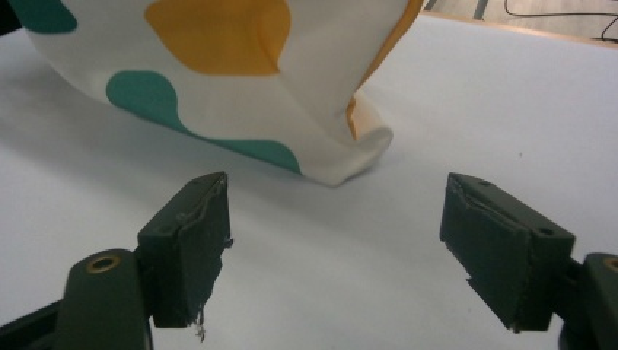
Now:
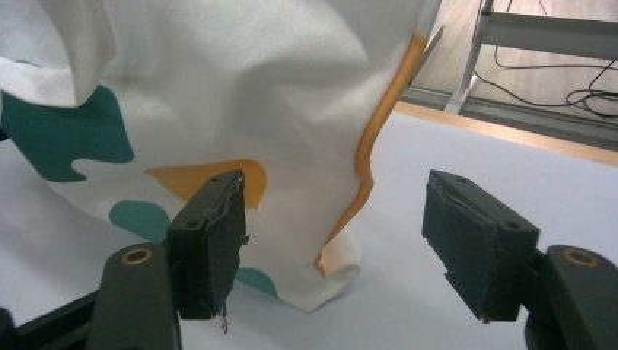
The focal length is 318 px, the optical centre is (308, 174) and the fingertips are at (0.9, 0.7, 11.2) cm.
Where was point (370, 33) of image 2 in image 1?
out of view
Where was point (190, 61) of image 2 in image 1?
out of view
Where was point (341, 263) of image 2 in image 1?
[373, 125]
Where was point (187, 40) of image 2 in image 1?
out of view
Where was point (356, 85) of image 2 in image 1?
out of view
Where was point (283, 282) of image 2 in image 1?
[305, 152]
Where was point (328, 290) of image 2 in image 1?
[356, 162]
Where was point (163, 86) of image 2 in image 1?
out of view
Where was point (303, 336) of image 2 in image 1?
[328, 208]
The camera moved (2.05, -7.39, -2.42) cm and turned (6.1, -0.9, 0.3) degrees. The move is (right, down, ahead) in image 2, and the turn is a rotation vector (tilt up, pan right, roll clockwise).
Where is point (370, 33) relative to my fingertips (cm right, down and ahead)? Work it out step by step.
Match in image 1: out of view, so can't triangulate
Estimated depth ≈ 11.8 cm
Right of the camera = (x - centre x) × depth / focal length = (370 - 308) × 11.8 / 318 = 2.3 cm
Down from the camera = (y - centre y) × depth / focal length = (33 - 174) × 11.8 / 318 = -5.2 cm
Offset = (right, down, depth) - fingertips = (2.3, -5.2, 11.8) - (0.9, 0.7, 11.2) = (1.4, -5.9, 0.6) cm
Would the fingertips close on that exact spot? no
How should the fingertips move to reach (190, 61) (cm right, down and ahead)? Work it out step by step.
Match in image 1: out of view, so can't triangulate
Estimated depth ≈ 13.7 cm
Right of the camera = (x - centre x) × depth / focal length = (190 - 308) × 13.7 / 318 = -5.1 cm
Down from the camera = (y - centre y) × depth / focal length = (61 - 174) × 13.7 / 318 = -4.9 cm
Offset = (right, down, depth) - fingertips = (-5.1, -4.9, 13.7) - (0.9, 0.7, 11.2) = (-6.0, -5.6, 2.5) cm
Would the fingertips close on that exact spot? no
